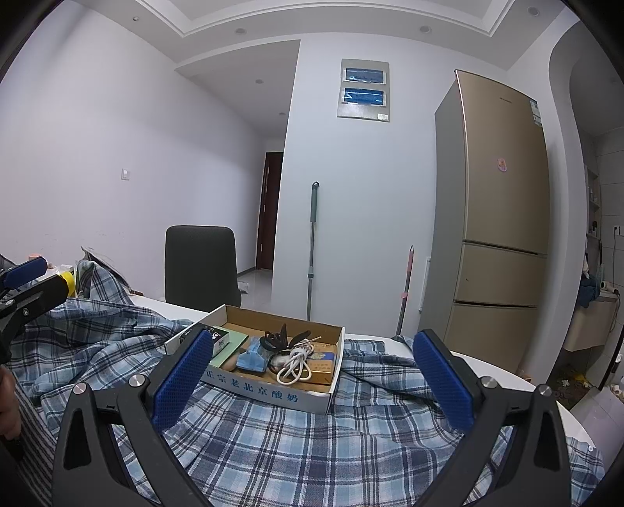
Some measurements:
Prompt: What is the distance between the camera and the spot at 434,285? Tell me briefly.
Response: 3.8 feet from the camera.

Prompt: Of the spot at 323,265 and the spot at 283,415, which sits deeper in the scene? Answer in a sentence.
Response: I'd go with the spot at 323,265.

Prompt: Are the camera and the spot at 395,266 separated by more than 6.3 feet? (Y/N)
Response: N

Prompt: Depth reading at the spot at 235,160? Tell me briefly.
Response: Roughly 10.3 feet.

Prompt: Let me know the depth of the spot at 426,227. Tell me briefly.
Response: Close to 4.3 feet.

